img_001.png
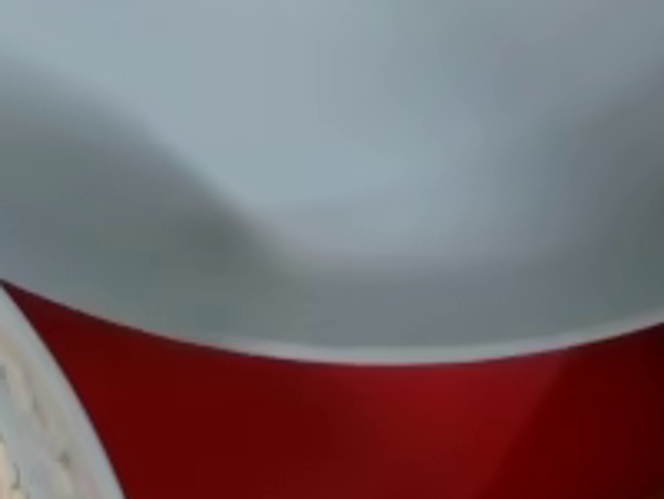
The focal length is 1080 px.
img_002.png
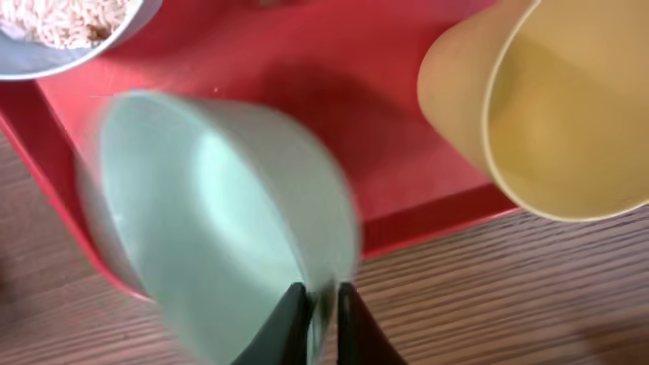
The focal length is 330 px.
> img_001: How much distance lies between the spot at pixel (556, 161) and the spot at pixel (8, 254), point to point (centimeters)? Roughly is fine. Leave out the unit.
6
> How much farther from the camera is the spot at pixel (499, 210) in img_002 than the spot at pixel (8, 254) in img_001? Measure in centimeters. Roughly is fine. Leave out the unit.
8
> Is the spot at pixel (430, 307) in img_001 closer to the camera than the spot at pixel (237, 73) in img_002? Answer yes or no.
yes
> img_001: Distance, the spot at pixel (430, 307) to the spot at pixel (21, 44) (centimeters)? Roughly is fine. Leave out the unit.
5
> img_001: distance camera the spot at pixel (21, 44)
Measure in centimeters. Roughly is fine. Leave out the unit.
12
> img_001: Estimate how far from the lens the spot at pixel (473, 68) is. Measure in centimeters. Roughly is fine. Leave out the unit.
13
